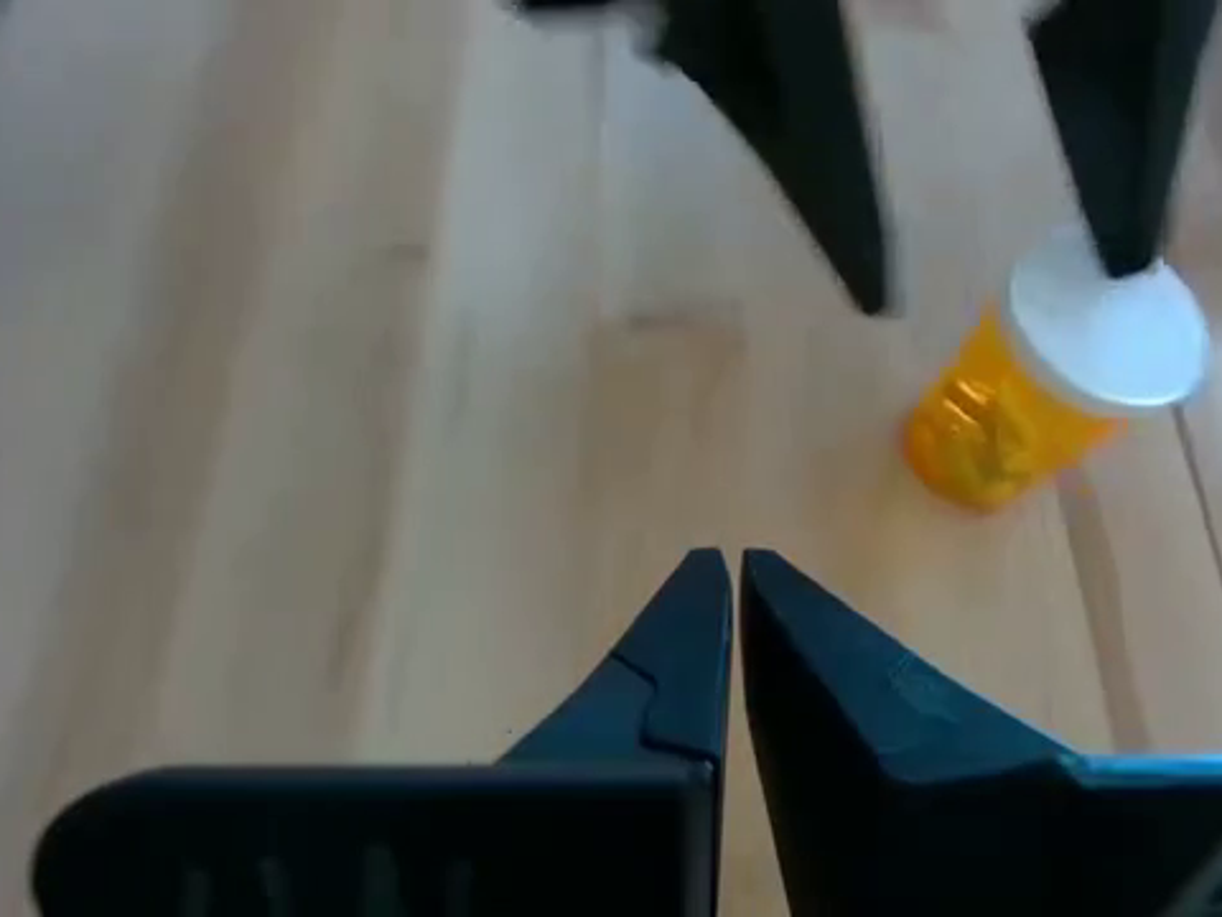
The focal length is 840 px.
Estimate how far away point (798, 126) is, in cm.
15.0
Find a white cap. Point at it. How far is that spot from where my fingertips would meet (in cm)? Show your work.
Where the fingertips would meet: at (753, 604), depth ~ 10.9 cm
White cap: at (1108, 334), depth ~ 16.7 cm
Ahead = object depth - fingertip depth = 16.7 - 10.9 = 5.8 cm
Right of the fingertips ~ 7.7 cm
Down from the fingertips ~ -4.4 cm
Total distance = sqrt(ahead**2 + right**2 + down**2) = sqrt(5.8**2 + 7.7**2 + (-4.4)**2) = 10.6 cm
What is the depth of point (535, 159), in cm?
25.2
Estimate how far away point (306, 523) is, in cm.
19.4
